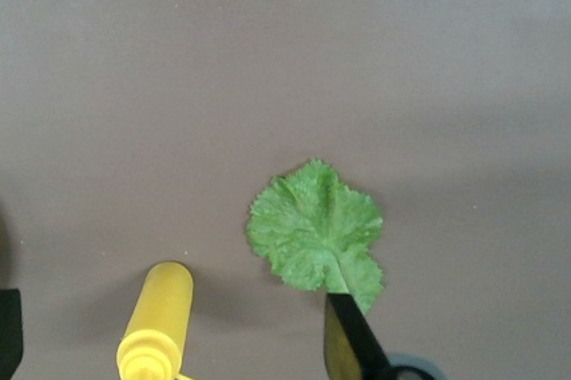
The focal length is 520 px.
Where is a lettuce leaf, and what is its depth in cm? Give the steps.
Pixel: (313, 226)
Opposite edges: (264, 190), (380, 282)
Span in the image = √((380 - 264)² + (282 - 190)²) = 148 px
True span ≈ 14.4 cm
Depth = focal length × true span / span in the image = 520 × 14.4 / 148 = 50.6 cm
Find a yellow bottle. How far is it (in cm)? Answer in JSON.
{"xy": [150, 351], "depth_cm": 36.4}
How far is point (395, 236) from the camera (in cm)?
50.0
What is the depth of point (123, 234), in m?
0.507
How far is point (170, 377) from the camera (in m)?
0.366
